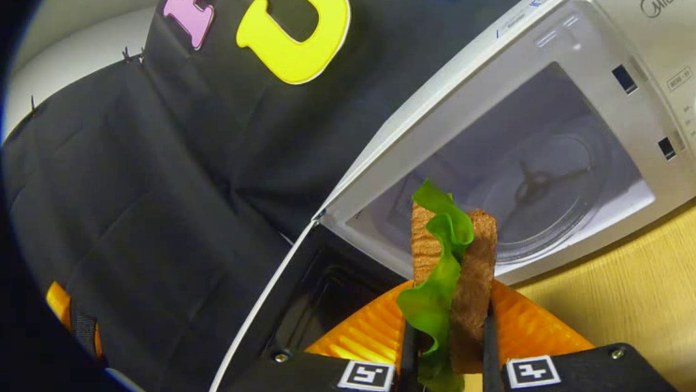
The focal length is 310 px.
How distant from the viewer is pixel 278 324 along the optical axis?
20.2 centimetres

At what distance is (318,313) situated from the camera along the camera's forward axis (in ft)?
0.740

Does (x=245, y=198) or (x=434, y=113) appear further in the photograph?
(x=245, y=198)

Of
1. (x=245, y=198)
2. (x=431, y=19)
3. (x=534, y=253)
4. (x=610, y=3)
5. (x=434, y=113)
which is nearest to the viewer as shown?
(x=610, y=3)

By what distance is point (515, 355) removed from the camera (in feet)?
0.240

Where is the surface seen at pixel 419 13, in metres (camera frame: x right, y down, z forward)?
(0.104, -0.365, 0.433)

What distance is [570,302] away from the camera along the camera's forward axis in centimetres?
21.2

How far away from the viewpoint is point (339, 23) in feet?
1.683

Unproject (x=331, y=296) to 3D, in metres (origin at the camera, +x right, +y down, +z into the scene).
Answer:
(-0.019, 0.094, 0.243)

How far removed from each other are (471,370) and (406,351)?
0.038 metres

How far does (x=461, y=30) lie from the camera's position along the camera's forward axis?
1.368 feet

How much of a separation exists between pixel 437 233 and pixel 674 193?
0.703 feet

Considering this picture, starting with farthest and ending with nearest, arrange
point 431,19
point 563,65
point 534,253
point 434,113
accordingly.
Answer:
point 431,19 → point 534,253 → point 434,113 → point 563,65

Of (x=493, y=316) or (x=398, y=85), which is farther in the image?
(x=398, y=85)

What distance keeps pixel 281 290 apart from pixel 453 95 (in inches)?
7.87

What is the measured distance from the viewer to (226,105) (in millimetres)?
847

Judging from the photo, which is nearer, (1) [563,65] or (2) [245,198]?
(1) [563,65]

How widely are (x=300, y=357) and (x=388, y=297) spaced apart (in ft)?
0.194

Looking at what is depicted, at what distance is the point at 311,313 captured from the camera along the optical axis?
8.73 inches

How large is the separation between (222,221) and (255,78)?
66.4 cm

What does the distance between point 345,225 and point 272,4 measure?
0.621 m

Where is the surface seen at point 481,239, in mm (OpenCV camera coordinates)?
(53, 21, 114)

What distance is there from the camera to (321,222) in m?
0.288
